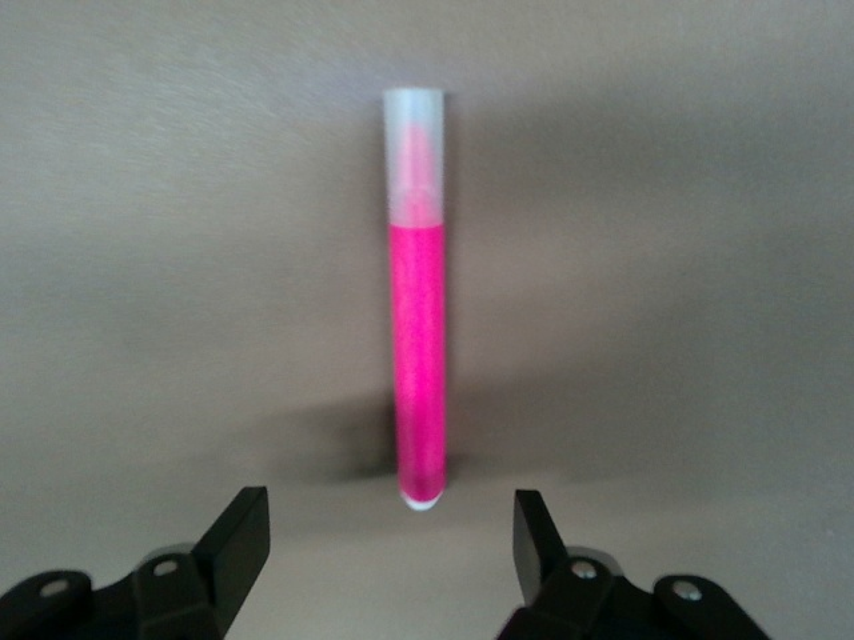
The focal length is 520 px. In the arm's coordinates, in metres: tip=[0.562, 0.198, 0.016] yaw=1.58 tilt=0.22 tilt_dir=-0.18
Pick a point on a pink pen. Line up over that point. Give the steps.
Pink pen: at (414, 110)
Where the gripper would land: (399, 489)
Offset right in the image ≈ 0.007 m
Offset up in the image ≈ 0.118 m
Image right, in the arm's axes = (cos(yaw), sin(yaw)) = (cos(1.58), sin(1.58)) = (-0.009, 1.000)
Image up, in the arm's axes = (-sin(yaw), cos(yaw)) = (-1.000, -0.009)
Move = offset right × image right + offset up × image up = 0.007 × (-0.009, 1.000) + 0.118 × (-1.000, -0.009) = (-0.118, 0.006) m
Target = tip + move = (0.562, 0.198) + (-0.118, 0.006) = (0.444, 0.204) m
Distance to move = √((-0.118)² + 0.006²) = 0.118 m
Lined up before the move (within 0.02 m)? 0.118 ≥ 0.02, so no
